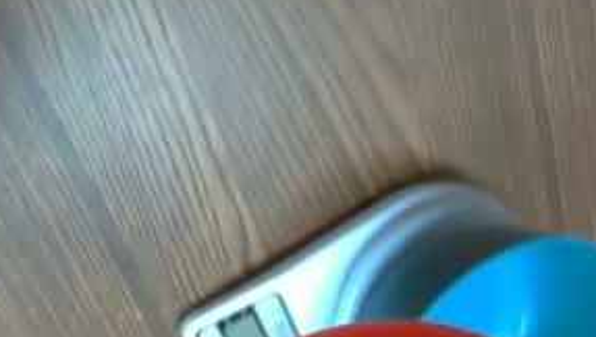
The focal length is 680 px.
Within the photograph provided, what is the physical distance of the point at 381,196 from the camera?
1.422 feet

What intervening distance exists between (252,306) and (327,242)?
5.8cm

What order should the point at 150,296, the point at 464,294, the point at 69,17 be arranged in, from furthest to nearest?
the point at 464,294 → the point at 150,296 → the point at 69,17

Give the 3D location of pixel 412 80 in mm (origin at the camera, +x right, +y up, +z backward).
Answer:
(64, 50, -420)

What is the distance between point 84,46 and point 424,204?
0.703 feet

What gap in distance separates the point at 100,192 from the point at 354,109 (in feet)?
0.505

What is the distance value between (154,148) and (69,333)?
0.116 m

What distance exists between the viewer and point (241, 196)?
1.271 ft

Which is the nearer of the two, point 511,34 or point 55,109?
point 55,109

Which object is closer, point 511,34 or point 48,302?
point 48,302

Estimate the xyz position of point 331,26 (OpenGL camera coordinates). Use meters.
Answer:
(0.016, 0.076, -0.385)

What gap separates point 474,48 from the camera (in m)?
0.435

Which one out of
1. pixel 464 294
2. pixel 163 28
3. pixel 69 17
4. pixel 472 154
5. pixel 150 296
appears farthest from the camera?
pixel 472 154

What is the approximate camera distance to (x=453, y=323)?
43.3cm

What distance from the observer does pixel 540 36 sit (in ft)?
1.498

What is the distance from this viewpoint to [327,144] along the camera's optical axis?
405mm

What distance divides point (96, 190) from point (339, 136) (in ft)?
0.476

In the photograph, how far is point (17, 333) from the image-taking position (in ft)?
1.131

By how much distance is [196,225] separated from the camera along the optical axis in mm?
379

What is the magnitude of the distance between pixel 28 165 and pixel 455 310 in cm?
26.9

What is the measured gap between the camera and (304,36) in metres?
0.379

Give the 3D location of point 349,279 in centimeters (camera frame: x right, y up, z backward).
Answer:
(2.9, -6.5, -40.1)

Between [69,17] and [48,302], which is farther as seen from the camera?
[48,302]
